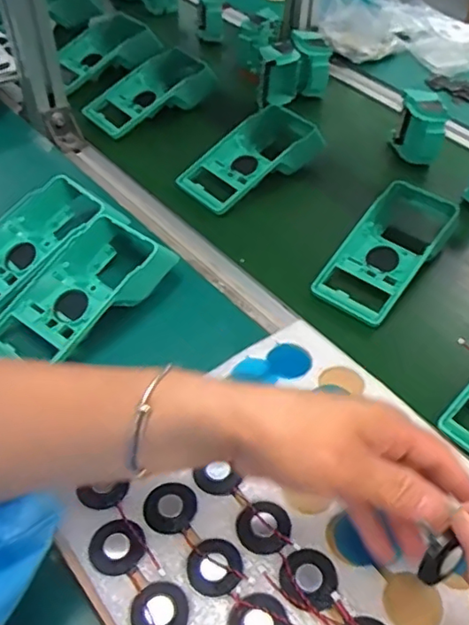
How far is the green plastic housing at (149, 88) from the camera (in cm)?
80.1
